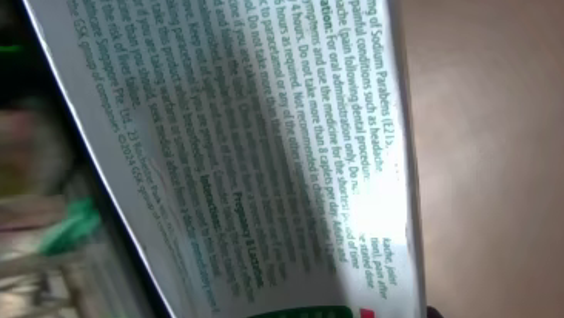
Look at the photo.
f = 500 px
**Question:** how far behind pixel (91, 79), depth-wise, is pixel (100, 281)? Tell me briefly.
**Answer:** Along the optical axis, pixel (100, 281) is offset behind pixel (91, 79) by 27.9 cm.

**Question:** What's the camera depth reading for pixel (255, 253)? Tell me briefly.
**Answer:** The distance between the lens and pixel (255, 253) is 8.9 cm.

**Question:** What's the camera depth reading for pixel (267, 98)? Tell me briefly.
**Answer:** The distance from the camera to pixel (267, 98) is 8.3 cm.

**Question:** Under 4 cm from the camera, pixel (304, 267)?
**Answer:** No

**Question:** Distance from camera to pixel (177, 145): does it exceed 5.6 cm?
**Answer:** Yes

